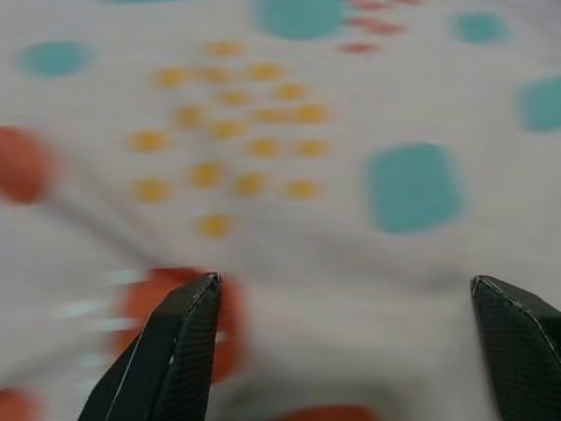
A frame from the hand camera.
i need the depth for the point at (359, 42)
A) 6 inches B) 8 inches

A) 6 inches

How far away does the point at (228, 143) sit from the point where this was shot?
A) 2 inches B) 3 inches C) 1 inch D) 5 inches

D) 5 inches

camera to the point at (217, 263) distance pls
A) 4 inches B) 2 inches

A) 4 inches

